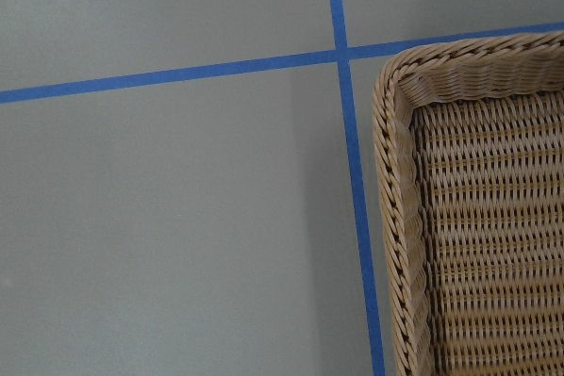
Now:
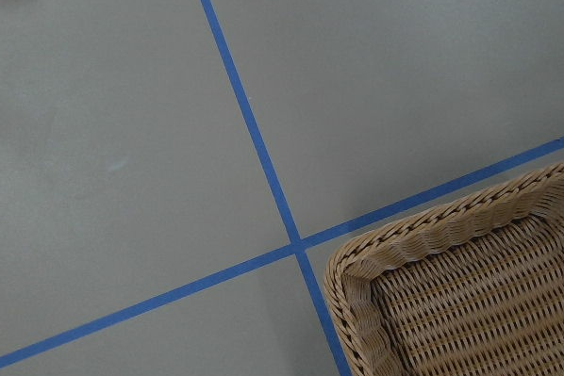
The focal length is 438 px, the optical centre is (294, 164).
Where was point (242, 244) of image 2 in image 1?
[281, 37]
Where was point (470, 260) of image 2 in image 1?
[529, 114]
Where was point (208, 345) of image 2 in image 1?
[221, 134]
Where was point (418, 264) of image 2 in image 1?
[471, 104]
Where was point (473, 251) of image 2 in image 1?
[536, 105]
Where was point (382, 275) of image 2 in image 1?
[429, 106]
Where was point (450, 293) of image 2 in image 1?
[495, 142]
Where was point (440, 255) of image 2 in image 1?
[499, 101]
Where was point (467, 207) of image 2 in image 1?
[562, 43]
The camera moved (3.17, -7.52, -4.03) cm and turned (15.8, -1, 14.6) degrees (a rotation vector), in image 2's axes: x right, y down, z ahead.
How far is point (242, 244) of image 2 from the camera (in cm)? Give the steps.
Match in image 1: (281, 37)
Lens distortion: small
With the camera's turn undone = (281, 37) rotated by (-15.8, 1, -14.6) degrees = (274, 166)
Parallax in y = 166 - 244 = -78 px
Pixels from centre = 166 - 164 = 2 px
Depth = (focal length × move down - pixels from centre × move ahead) / parallax = (438 × (-7.52) - 2 × (-4.03)) / (-78) = (-3293.76 - (-8.06)) / (-78) = -3285.7 / (-78) = 42.1 cm
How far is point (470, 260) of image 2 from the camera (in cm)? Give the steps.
Match in image 1: (529, 114)
Lens distortion: small
With the camera's turn undone = (529, 114) rotated by (-15.8, 1, -14.6) degrees = (531, 175)
Parallax in y = 175 - 260 = -85 px
Pixels from centre = 175 - 164 = 11 px
Depth = (focal length × move down - pixels from centre × move ahead) / parallax = (438 × (-7.52) - 11 × (-4.03)) / (-85) = (-3293.76 - (-44.33)) / (-85) = -3249.43 / (-85) = 38.2 cm
